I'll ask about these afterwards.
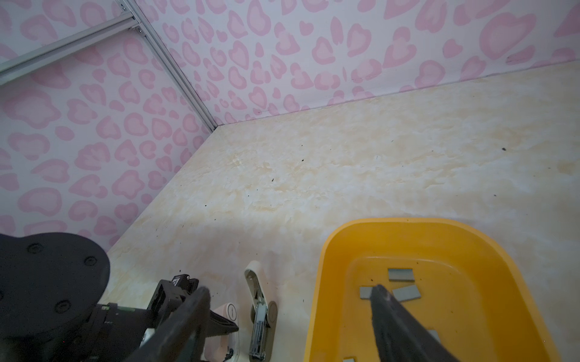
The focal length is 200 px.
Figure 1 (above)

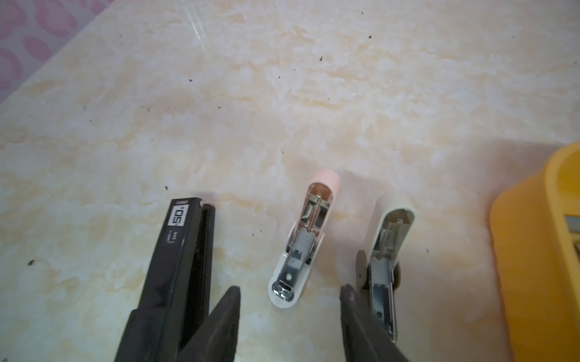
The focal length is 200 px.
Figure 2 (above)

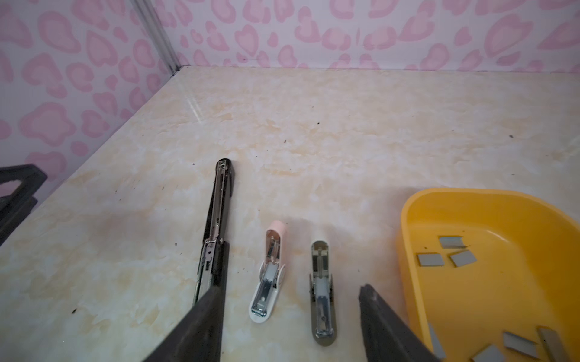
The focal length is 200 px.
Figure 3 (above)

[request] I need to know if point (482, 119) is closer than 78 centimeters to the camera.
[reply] Yes.
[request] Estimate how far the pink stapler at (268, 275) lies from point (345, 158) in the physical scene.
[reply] 22.6 centimeters.
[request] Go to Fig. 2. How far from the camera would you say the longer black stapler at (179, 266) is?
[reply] 14.7 centimeters.
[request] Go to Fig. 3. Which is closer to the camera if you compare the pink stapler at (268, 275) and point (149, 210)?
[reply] The pink stapler at (268, 275).
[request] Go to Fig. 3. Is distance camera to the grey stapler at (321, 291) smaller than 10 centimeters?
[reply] No.
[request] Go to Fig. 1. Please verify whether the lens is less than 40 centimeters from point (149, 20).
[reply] No.
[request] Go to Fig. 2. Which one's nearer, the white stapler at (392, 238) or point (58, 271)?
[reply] The white stapler at (392, 238).
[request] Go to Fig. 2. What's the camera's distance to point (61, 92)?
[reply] 29.6 centimeters.
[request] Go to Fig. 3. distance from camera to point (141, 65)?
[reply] 61.9 centimeters.
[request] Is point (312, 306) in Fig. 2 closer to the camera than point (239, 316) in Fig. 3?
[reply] Yes.
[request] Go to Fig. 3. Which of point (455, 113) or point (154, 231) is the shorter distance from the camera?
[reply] Point (154, 231).
